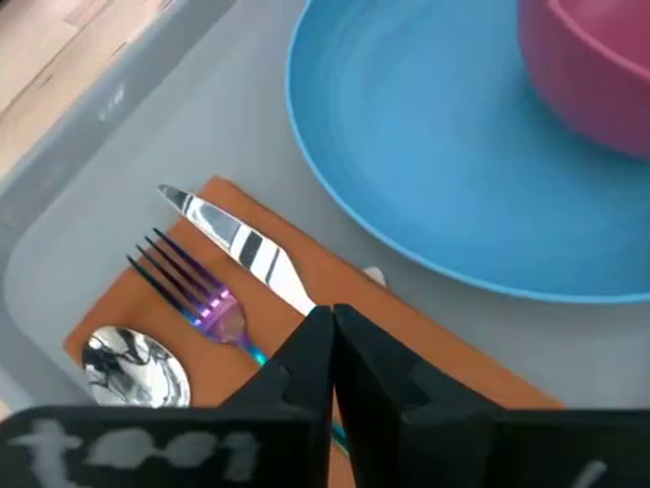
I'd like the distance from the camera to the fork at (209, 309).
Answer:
21.4 centimeters.
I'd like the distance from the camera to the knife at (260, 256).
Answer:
22.1 centimeters.
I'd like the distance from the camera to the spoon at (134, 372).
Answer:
20.6 centimeters.
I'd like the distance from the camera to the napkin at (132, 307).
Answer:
22.6 centimeters.
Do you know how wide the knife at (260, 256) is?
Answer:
1.8 centimeters
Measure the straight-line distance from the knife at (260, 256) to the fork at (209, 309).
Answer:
~3.6 centimeters
